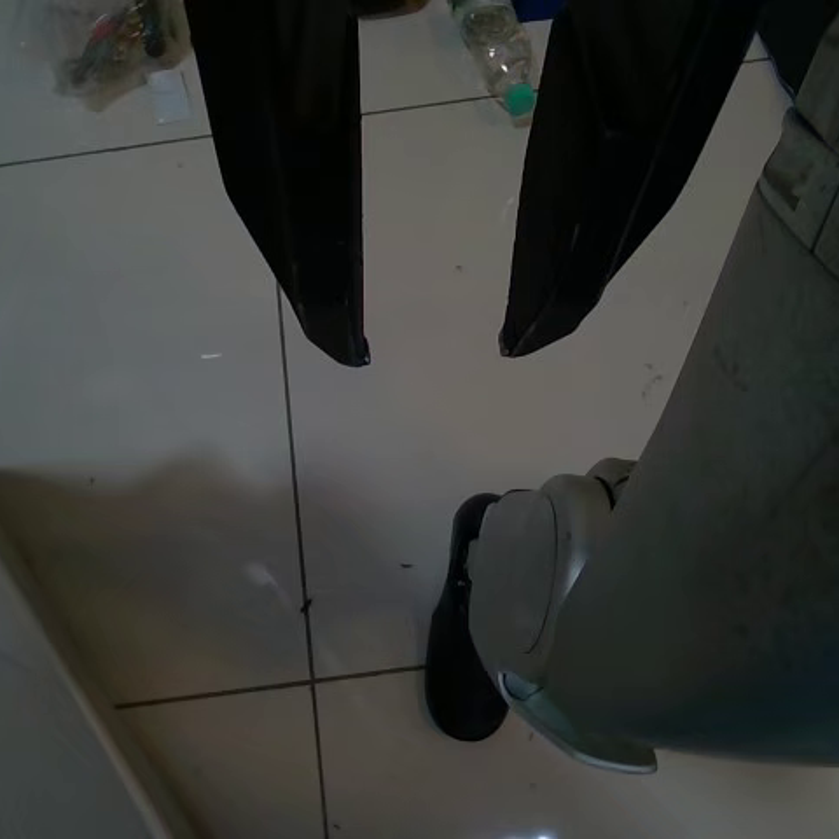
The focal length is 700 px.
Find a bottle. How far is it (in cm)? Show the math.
Position in the image: (493, 35)
Opposite edges: (478, 65), (528, 40)
Size in pixels = √((528 - 478)² + (65 - 40)²) = 56 px
Real size ≈ 5.6 cm
Depth = focal length × real size / size in pixels = 700 × 5.6 / 56 = 70.0 cm
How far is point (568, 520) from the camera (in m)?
0.235
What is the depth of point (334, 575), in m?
0.594
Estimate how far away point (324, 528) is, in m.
0.607
